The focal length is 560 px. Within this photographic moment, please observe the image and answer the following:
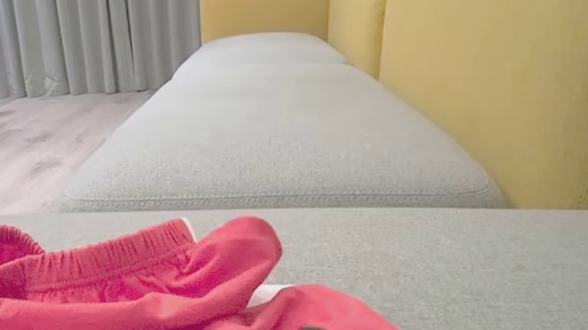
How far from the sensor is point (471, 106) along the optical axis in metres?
0.939

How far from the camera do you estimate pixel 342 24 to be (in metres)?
2.383

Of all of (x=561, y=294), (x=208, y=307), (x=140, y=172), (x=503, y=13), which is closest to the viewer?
(x=208, y=307)

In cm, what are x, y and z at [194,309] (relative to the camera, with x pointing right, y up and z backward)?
(-3.9, -5.7, -21.9)

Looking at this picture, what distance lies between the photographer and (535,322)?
0.311m

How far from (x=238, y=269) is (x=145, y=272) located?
45 millimetres

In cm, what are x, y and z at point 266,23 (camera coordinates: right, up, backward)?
(-15.0, 65.8, -293.2)

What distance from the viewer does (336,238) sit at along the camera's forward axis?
0.417m

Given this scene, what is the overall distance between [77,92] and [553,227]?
12.474 ft

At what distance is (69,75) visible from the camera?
380.6 centimetres

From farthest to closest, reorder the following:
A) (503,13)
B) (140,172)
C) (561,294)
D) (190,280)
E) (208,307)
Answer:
1. (503,13)
2. (140,172)
3. (561,294)
4. (190,280)
5. (208,307)

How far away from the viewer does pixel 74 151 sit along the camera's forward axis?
228.7 centimetres

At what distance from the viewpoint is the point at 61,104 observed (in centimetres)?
342.6

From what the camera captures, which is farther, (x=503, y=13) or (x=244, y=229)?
(x=503, y=13)

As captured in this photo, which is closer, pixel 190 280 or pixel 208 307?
pixel 208 307

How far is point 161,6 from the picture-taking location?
12.385 ft

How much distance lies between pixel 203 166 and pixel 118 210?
12.2 centimetres

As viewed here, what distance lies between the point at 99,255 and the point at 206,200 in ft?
1.405

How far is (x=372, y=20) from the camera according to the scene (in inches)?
71.25

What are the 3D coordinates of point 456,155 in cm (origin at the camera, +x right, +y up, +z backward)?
(20.1, 0.6, -78.7)

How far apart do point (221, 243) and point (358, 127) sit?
629 millimetres

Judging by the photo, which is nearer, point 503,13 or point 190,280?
point 190,280

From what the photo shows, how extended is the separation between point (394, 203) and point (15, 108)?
130.05 inches
